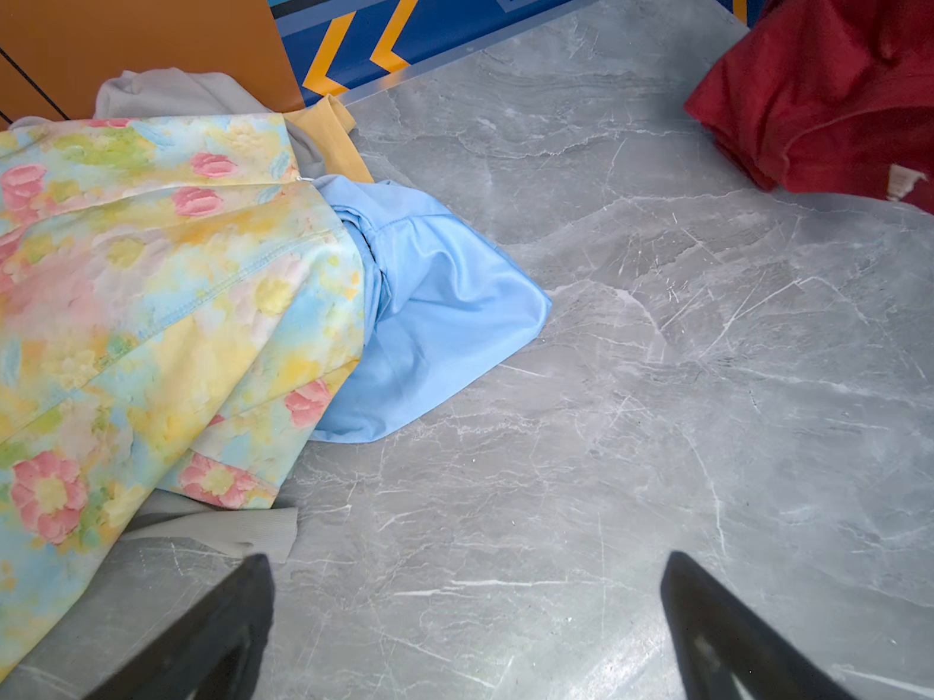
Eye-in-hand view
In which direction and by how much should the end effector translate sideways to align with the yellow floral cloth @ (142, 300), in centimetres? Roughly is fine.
Left: 18 cm.
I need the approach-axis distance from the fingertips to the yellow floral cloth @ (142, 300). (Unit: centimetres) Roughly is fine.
15 cm.
